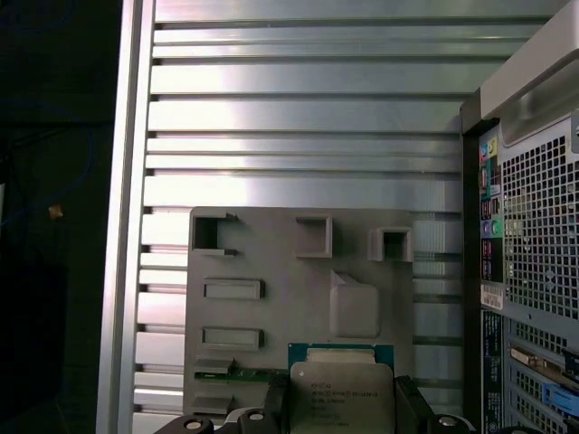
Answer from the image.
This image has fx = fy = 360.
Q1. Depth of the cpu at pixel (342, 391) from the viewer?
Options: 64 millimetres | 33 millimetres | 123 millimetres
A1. 123 millimetres

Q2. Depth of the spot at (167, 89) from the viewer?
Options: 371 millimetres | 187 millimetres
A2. 371 millimetres

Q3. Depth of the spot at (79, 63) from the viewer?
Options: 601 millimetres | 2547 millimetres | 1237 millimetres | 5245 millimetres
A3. 1237 millimetres

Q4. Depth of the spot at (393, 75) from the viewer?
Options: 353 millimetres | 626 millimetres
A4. 353 millimetres

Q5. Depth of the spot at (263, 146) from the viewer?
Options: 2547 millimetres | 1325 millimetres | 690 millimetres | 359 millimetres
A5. 359 millimetres

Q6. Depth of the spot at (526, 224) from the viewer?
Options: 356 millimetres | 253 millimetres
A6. 253 millimetres

